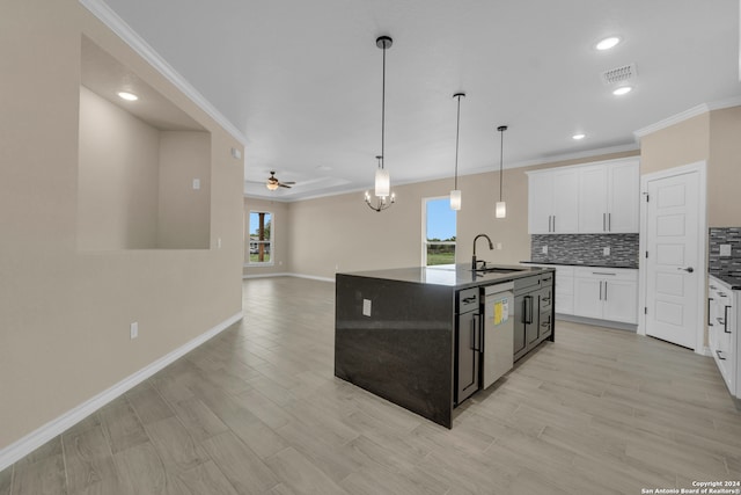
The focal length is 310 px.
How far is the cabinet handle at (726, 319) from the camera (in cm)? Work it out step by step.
Endpoints: (727, 305), (727, 333)
True size ≈ 22.1 cm
Size in the image = 333 − 305 = 28 px
Depth = focal length × true size / size in the image = 310 × 22.1 / 28 = 244.7 cm
